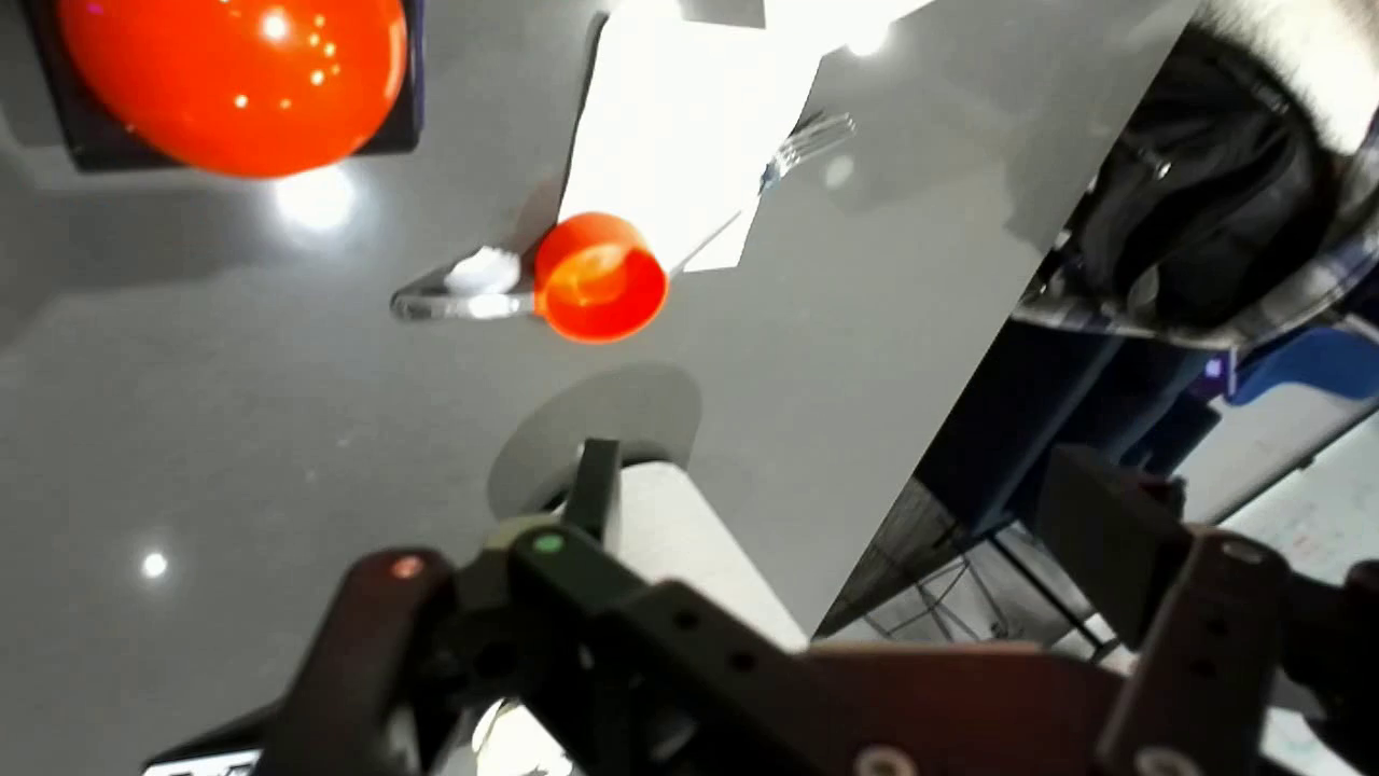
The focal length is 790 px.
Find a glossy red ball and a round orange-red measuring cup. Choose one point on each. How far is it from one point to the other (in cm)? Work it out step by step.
Glossy red ball: pixel (237, 74), depth ~ 20.8 cm
Round orange-red measuring cup: pixel (604, 283), depth ~ 46.6 cm
Difference in the image plane ~ 7.2 cm
Depth difference = 46.6 - 20.8 = 25.8 cm
Total distance = sqrt(difference in the image plane**2 + depth difference**2) = sqrt(7.2**2 + 25.8**2) = 26.8 cm
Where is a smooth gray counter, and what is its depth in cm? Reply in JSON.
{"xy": [323, 432], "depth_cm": 45.7}
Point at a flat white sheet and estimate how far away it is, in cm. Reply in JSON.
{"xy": [678, 118], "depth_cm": 43.9}
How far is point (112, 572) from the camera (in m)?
0.440
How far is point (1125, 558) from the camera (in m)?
0.132
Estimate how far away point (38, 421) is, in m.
0.361
